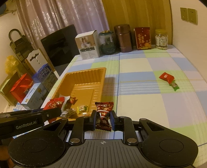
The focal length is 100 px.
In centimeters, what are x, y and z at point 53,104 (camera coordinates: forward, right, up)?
(18.1, -10.5, -4.2)

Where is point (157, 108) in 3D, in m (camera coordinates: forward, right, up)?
(0.285, 0.182, -0.081)

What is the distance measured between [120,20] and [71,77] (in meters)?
0.53

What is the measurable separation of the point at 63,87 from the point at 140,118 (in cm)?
34.8

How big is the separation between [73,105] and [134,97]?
0.25 metres

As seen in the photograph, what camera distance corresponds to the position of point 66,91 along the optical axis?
0.43 m

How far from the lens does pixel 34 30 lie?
1393 millimetres

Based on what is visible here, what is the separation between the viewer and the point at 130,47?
0.62 meters

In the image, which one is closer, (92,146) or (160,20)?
(92,146)

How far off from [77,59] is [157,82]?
24.13 inches

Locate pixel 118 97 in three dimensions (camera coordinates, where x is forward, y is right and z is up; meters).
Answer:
(0.371, 0.058, -0.052)

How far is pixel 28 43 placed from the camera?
159.3cm

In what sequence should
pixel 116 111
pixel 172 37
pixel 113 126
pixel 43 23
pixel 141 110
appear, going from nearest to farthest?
1. pixel 113 126
2. pixel 141 110
3. pixel 116 111
4. pixel 172 37
5. pixel 43 23

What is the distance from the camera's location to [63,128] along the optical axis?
0.07m

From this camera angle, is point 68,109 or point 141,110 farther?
point 68,109

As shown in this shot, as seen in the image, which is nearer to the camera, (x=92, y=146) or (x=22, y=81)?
(x=92, y=146)

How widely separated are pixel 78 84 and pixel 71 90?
0.05 metres

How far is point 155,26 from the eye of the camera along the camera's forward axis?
1.821 ft

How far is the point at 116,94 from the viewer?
38.6 cm

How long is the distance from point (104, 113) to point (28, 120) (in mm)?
108

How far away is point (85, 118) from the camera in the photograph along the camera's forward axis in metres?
0.10

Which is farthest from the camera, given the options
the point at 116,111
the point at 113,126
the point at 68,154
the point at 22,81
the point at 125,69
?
the point at 22,81

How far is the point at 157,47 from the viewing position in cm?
59.8
